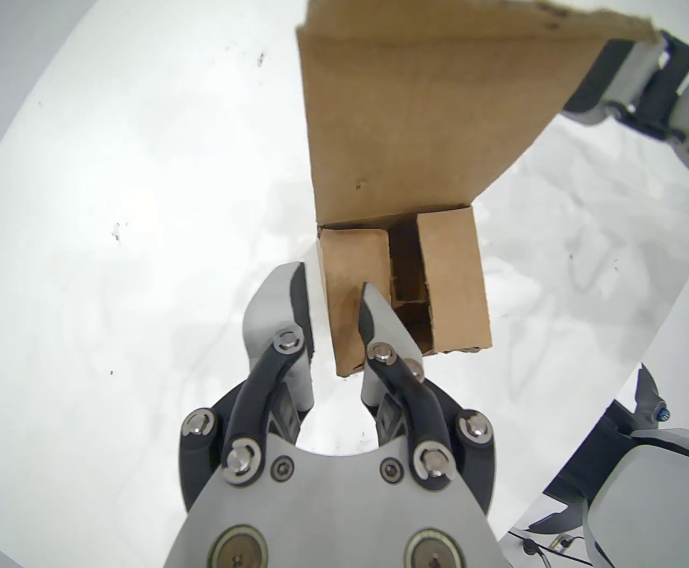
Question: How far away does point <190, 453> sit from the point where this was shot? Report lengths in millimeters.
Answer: About 62 mm

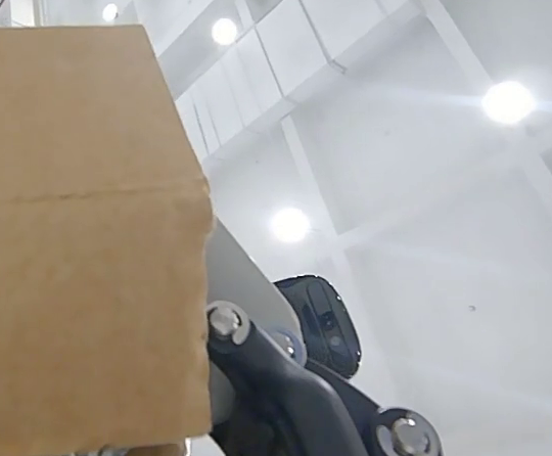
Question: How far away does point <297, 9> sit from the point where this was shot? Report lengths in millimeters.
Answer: About 5283 mm

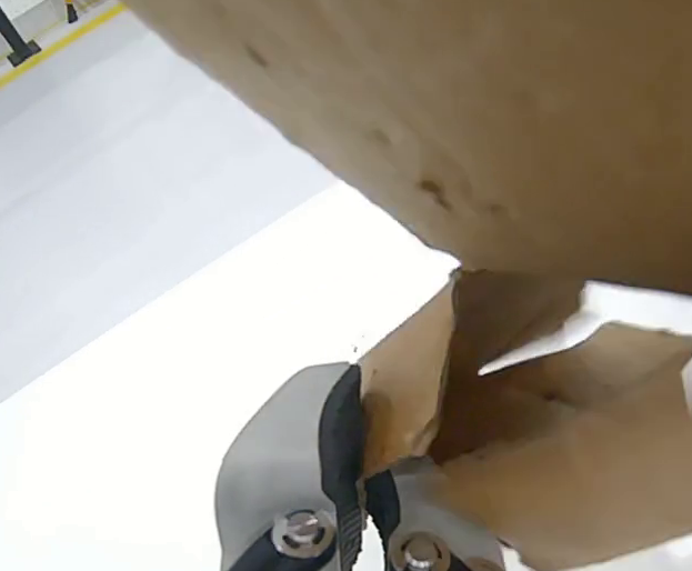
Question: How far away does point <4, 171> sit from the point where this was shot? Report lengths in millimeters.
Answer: About 1966 mm

